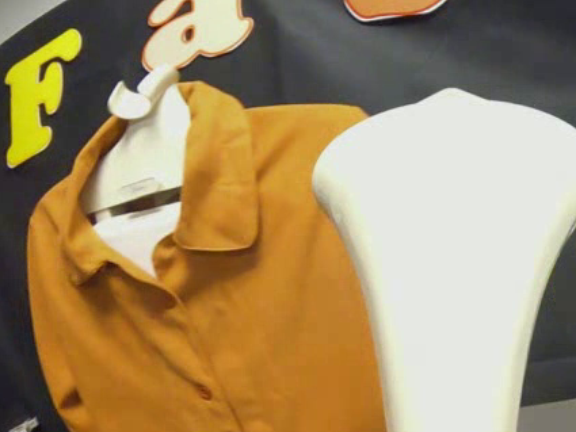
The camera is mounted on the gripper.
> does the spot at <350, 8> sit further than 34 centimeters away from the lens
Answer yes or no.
Yes.
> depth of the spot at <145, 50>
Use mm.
About 834 millimeters.
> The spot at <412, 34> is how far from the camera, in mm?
About 689 millimeters.
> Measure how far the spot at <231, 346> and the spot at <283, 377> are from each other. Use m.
About 0.053 meters.
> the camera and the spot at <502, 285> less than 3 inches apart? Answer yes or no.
No.
